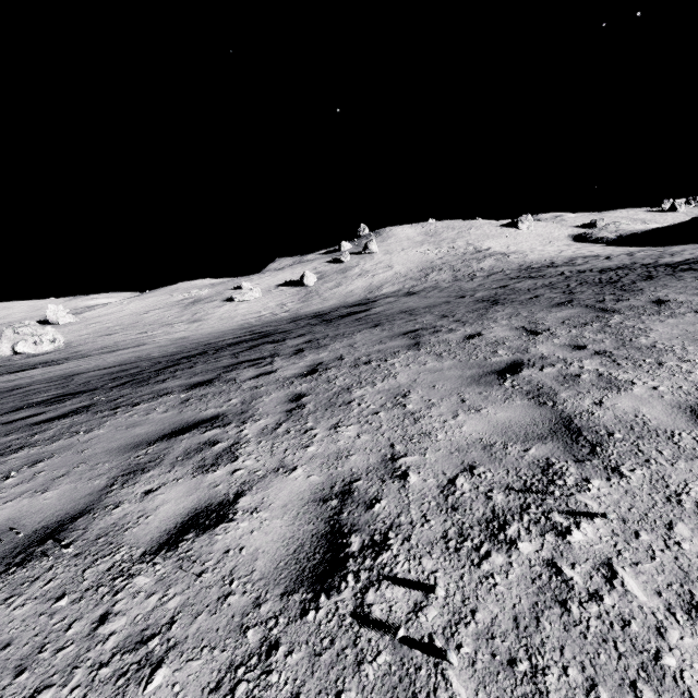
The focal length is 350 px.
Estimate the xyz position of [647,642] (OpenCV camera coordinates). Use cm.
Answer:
(118, 117, 138)

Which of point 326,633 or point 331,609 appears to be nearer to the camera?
point 326,633

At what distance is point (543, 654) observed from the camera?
1.39m

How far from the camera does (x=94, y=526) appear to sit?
2.56 meters

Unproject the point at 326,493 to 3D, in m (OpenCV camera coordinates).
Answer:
(-0.17, 1.07, 2.59)

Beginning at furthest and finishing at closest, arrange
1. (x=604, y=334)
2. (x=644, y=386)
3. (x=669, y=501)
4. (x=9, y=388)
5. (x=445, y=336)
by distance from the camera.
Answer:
(x=9, y=388) → (x=445, y=336) → (x=604, y=334) → (x=644, y=386) → (x=669, y=501)

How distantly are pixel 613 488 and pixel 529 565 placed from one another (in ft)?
3.00

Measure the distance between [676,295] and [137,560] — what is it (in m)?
10.5

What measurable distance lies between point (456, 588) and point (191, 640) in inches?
50.9

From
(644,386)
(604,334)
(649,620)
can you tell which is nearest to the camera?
(649,620)

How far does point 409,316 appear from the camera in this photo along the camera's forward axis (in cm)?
1216

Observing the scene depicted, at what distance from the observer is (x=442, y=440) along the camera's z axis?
10.1ft

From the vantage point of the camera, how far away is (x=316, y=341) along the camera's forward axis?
9625 mm

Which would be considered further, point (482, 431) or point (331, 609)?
point (482, 431)

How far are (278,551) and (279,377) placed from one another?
4035 millimetres

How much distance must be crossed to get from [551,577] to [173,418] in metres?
4.43

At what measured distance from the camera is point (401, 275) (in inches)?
1811

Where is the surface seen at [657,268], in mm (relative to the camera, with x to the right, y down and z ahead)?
(11890, -3094, 13469)

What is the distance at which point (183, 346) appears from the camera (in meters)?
18.8

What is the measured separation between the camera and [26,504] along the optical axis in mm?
2977

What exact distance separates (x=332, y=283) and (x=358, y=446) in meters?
47.0

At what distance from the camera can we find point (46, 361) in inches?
995

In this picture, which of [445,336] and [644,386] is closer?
[644,386]
